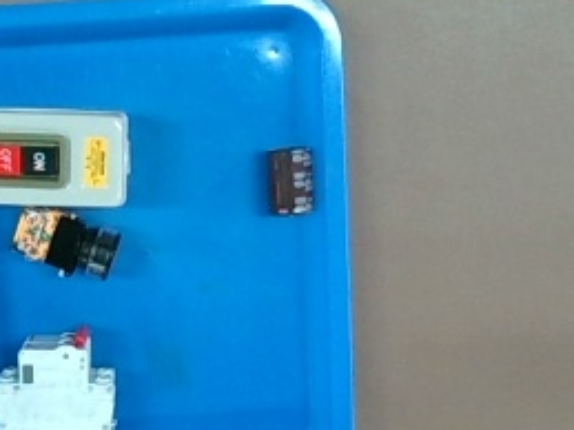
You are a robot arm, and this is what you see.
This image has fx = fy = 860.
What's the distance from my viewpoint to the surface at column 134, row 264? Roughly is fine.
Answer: about 581 millimeters
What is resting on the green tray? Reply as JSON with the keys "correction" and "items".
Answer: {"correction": "The tray is blue, not green.", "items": ["grey switch box with ON and OFF buttons", "small dark block with silvery parts along one side", "black and orange component", "white electrical device with a red part on top"]}
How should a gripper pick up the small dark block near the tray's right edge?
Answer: Gently, by its opposite sides
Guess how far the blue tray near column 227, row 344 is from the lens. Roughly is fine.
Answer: about 599 millimeters
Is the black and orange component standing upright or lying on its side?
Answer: Lying on its side
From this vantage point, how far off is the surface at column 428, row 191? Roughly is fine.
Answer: about 607 millimeters
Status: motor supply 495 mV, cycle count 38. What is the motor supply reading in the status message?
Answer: The motor supply reads 495 mV.
